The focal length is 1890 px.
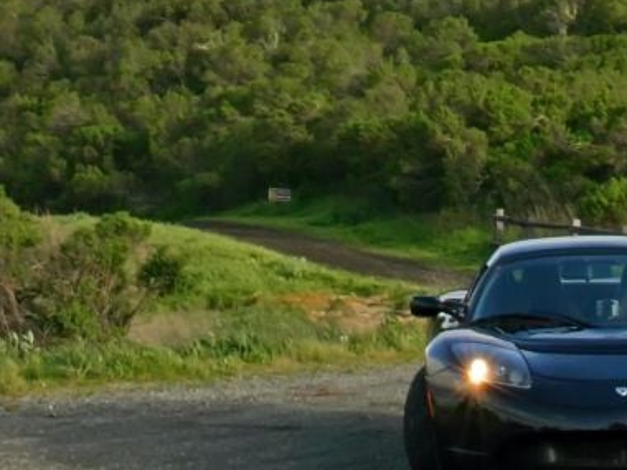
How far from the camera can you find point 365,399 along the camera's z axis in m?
13.5

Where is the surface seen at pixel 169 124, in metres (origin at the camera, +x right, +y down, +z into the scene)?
(-5.45, -4.17, 71.10)

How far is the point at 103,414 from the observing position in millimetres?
12810

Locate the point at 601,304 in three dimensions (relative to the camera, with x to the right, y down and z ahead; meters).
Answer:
(1.53, 0.37, 10.09)

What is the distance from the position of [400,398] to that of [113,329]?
11001mm

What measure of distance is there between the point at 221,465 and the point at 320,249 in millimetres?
35386

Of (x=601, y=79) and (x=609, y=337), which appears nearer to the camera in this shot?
(x=609, y=337)

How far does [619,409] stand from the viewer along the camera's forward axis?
8.57 metres

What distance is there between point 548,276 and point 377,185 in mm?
44426

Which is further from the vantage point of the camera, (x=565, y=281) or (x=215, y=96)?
(x=215, y=96)

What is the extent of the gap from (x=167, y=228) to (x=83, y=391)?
94.1 feet

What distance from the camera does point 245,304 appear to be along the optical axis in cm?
3246

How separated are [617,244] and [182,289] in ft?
70.2

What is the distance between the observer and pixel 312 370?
52.8ft

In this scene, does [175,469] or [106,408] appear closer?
[175,469]

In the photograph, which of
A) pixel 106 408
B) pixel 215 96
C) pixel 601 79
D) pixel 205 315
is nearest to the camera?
pixel 106 408

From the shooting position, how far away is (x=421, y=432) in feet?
30.1

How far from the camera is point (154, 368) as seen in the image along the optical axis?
616 inches

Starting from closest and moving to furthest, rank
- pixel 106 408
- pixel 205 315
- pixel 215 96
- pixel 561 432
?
pixel 561 432, pixel 106 408, pixel 205 315, pixel 215 96

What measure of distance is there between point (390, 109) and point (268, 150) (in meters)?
4.37

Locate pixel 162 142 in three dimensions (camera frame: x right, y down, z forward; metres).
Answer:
(-5.57, -3.41, 69.49)

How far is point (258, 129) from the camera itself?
6256 cm

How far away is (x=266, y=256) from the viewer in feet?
131
